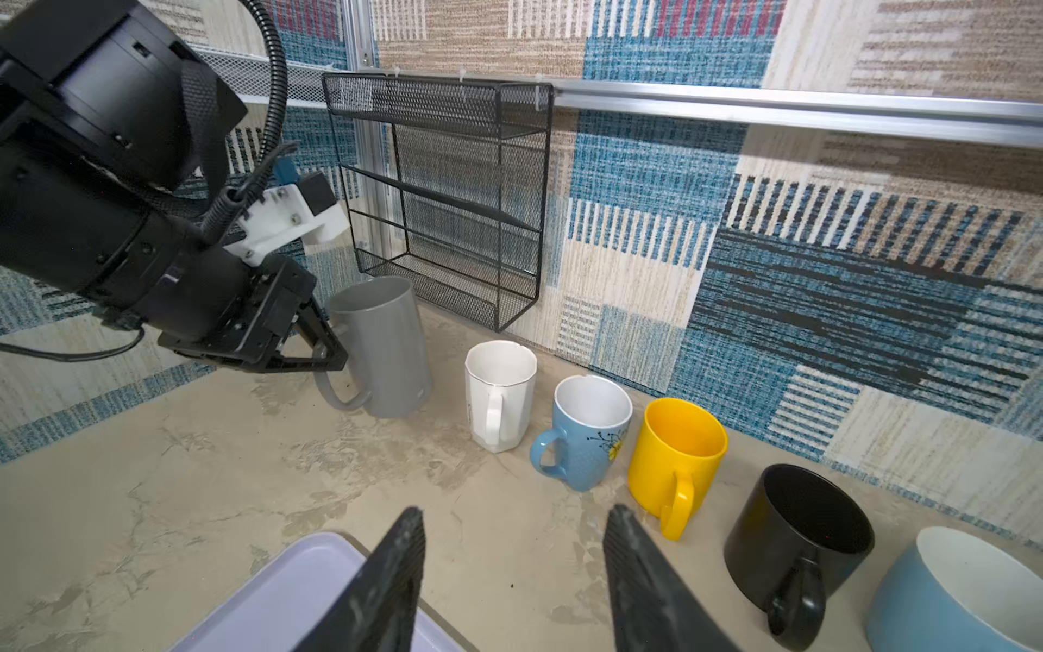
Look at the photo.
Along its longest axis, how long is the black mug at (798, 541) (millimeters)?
123 mm.
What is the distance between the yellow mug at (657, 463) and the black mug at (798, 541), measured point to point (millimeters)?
117 mm.
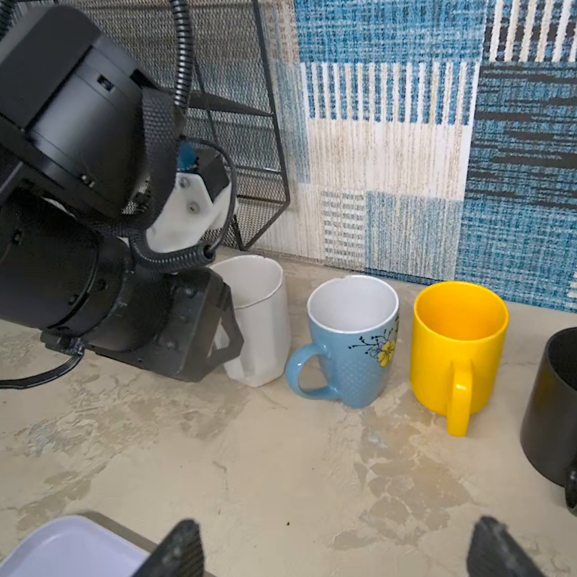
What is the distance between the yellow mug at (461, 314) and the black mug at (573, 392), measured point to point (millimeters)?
131 mm.
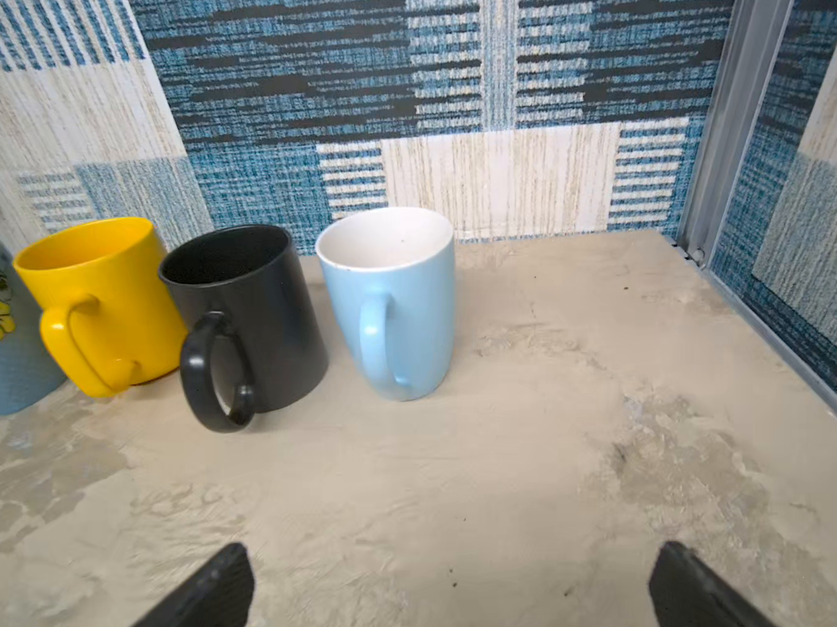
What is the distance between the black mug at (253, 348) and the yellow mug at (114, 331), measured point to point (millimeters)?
109 mm.
